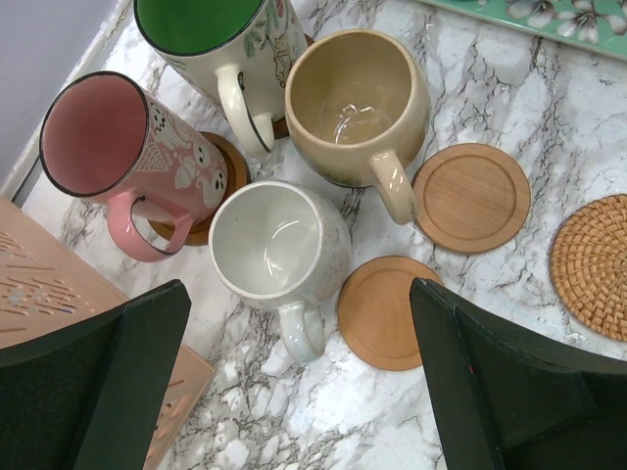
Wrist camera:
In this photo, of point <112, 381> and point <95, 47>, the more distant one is point <95, 47>.
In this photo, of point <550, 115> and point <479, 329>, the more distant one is point <550, 115>.
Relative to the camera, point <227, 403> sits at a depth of 33.2 cm.
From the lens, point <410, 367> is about 29.5 cm away.
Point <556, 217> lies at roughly 29.2 cm from the camera.
